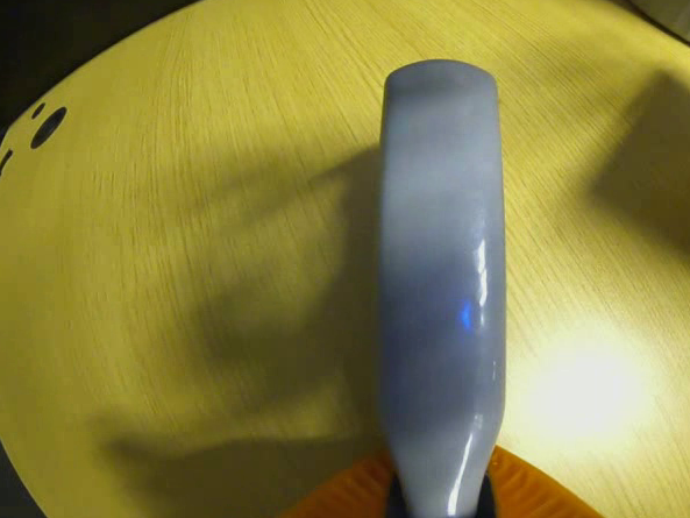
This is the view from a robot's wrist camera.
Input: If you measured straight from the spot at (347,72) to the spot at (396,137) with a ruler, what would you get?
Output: about 101 millimeters
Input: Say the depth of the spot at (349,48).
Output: about 180 millimeters
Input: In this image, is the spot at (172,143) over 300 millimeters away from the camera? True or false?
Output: false
